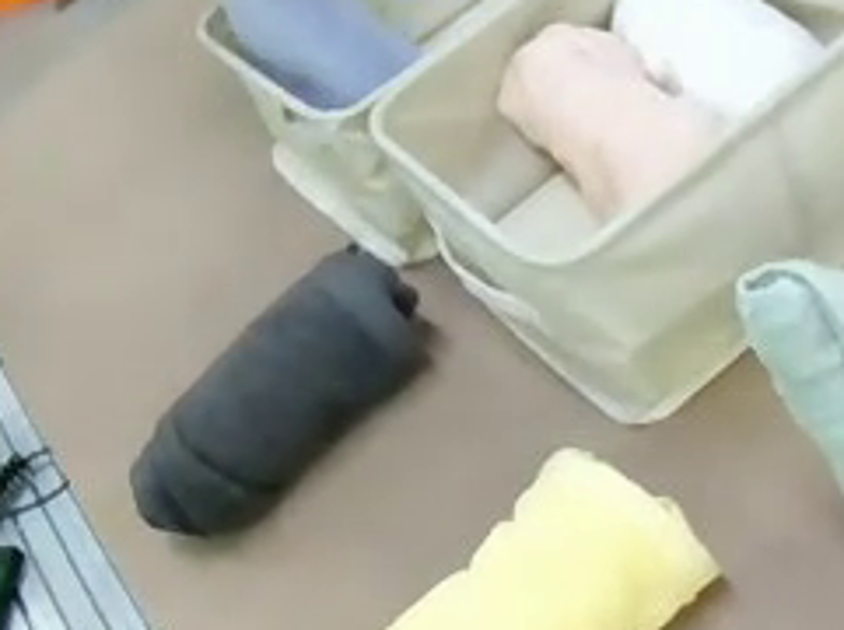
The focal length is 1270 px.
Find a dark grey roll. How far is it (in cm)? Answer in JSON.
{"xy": [278, 393], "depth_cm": 74.3}
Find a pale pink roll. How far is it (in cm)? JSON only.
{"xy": [576, 103], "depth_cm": 74.9}
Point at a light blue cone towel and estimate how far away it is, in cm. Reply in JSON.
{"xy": [292, 15], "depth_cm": 83.7}
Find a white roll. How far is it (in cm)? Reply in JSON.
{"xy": [712, 36], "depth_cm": 72.5}
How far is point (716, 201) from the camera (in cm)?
62.1
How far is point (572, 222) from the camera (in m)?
0.81
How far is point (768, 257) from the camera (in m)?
0.66
